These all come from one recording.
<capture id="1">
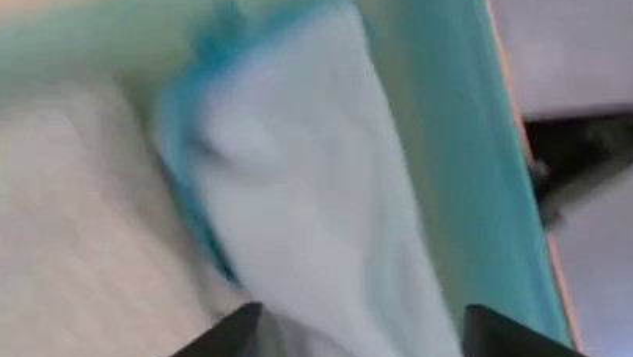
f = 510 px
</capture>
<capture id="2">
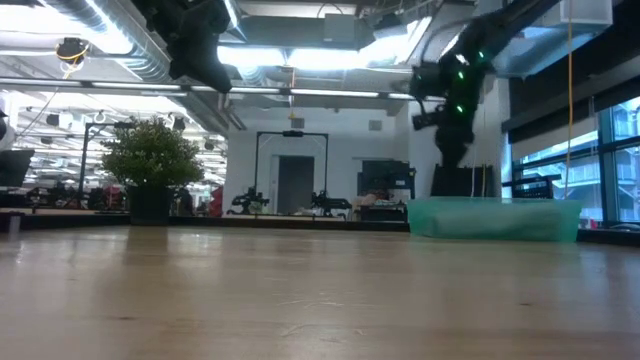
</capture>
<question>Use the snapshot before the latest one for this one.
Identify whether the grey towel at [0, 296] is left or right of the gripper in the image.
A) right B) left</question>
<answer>B</answer>
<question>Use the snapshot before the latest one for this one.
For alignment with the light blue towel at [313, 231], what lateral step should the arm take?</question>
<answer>0.009 m to the left</answer>
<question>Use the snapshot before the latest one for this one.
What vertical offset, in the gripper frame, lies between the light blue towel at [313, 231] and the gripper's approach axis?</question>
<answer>0.008 m up</answer>
